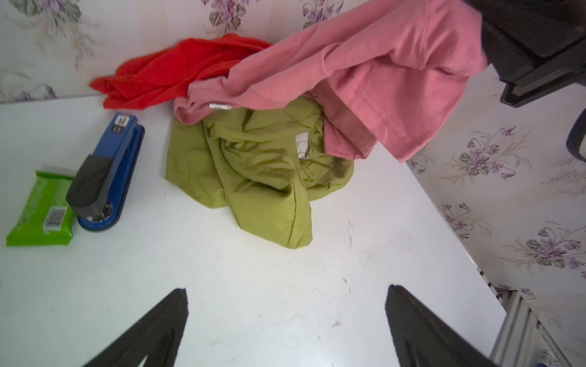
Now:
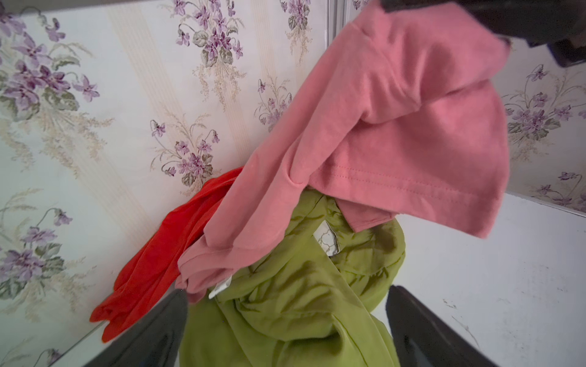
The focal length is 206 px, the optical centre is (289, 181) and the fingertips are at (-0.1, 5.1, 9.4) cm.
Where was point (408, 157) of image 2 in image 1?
[396, 100]
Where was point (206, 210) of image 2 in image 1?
[224, 60]
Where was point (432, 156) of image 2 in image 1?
[408, 105]
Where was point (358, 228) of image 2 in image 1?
[328, 151]
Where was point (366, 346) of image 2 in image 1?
[299, 205]
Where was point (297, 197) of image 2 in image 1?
[319, 79]
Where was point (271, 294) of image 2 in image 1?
[253, 151]
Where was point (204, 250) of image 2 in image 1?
[218, 87]
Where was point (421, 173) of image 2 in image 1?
[395, 113]
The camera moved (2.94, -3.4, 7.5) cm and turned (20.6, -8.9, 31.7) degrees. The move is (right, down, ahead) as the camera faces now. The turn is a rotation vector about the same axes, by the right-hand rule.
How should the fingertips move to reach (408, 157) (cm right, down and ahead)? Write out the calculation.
Same point in image 1: (396, 100)
Lens distortion: small, but non-square pixels can throw off triangulation
Depth ≈ 12.2 cm
Right of the camera = (x − centre x) × depth / focal length = (408 − 289) × 12.2 / 206 = 7.0 cm
Down from the camera = (y − centre y) × depth / focal length = (157 − 181) × 12.2 / 206 = -1.4 cm
Offset = (right, down, depth) − fingertips = (7.0, -1.4, 12.2) − (-0.1, 5.1, 9.4) = (7.1, -6.5, 2.8) cm
Is that point where the fingertips would close? no
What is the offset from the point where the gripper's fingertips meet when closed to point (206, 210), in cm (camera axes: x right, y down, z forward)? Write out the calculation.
Same point in image 1: (224, 60)
Lens distortion: small, but non-square pixels can throw off triangulation
Depth ≈ 31.6 cm
Right of the camera ≈ -12.7 cm
Down from the camera ≈ 4.3 cm
Offset = (right, down, depth) − fingertips = (-12.7, 4.3, 31.6) − (-0.1, 5.1, 9.4) = (-12.6, -0.8, 22.2) cm
Is that point where the fingertips would close? no
